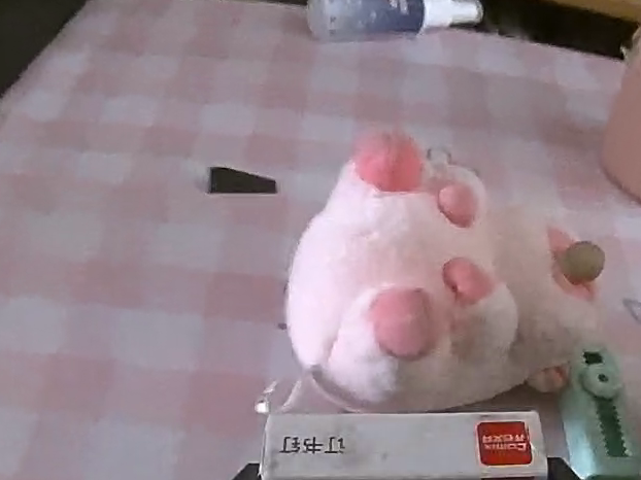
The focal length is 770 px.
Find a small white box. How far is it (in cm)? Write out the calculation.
Position in the image: (341, 476)
Endpoints: (262, 479), (546, 477)
Apparent size = sqrt((546 - 262)**2 + (479 - 477)**2) = 284 px
Actual size ~ 4.7 cm
Depth = focal length * actual size / apparent size = 770 * 4.7 / 284 = 12.7 cm
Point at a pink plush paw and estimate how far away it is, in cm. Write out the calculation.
Position in the image: (386, 160)
Endpoints: (353, 162), (422, 162)
Apparent size = 422 - 353 = 69 px
Actual size ~ 2.2 cm
Depth = focal length * actual size / apparent size = 770 * 2.2 / 69 = 24.6 cm
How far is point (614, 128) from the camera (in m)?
0.402
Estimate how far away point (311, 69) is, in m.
0.447
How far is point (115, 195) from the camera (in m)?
0.334
